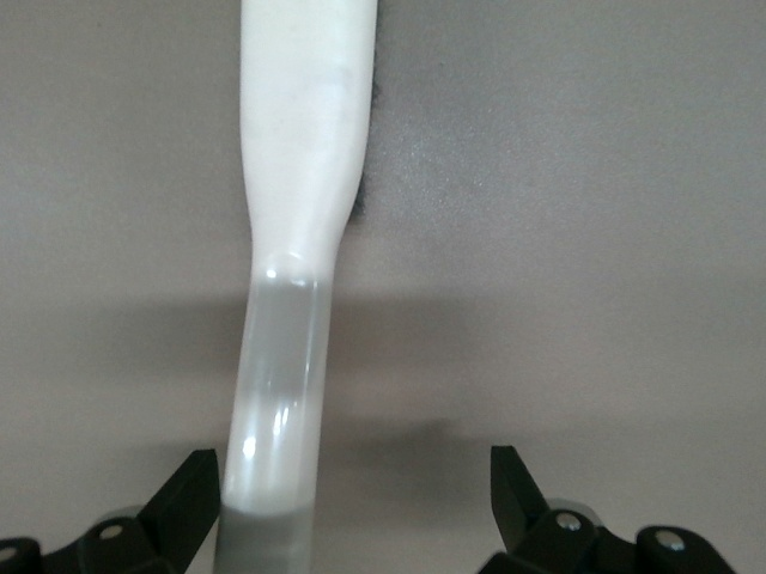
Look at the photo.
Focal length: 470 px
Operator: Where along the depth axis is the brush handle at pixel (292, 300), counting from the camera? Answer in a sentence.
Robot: The depth of the brush handle at pixel (292, 300) is 12.9 cm.
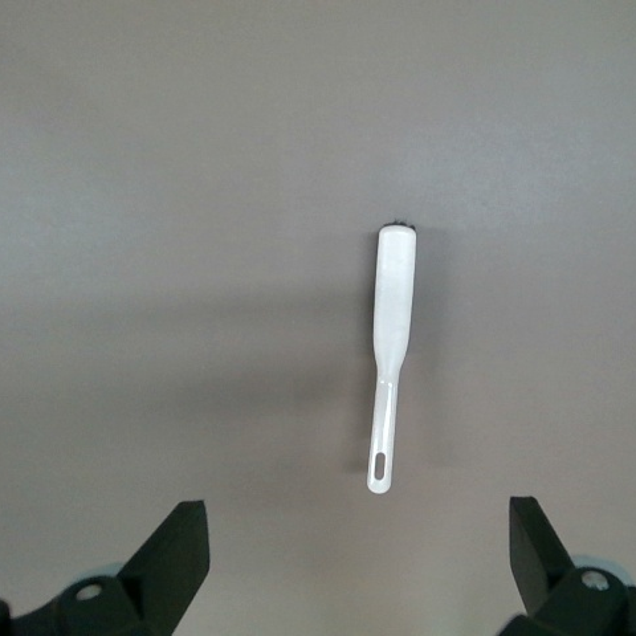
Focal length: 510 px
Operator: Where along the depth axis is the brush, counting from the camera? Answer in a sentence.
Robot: The depth of the brush is 53.5 cm.
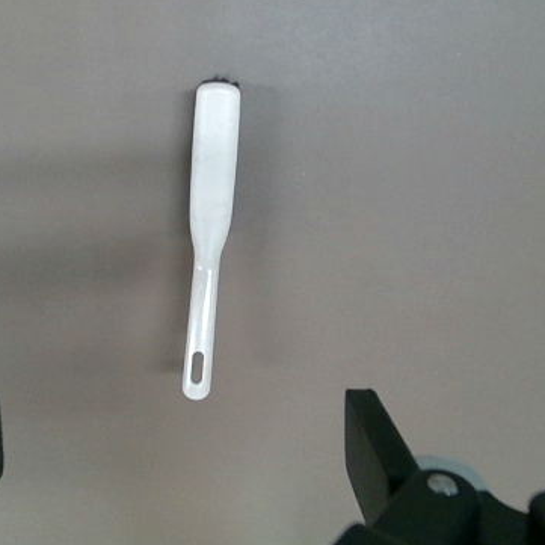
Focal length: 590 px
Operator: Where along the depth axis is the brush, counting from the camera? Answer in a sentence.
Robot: The depth of the brush is 51.6 cm.
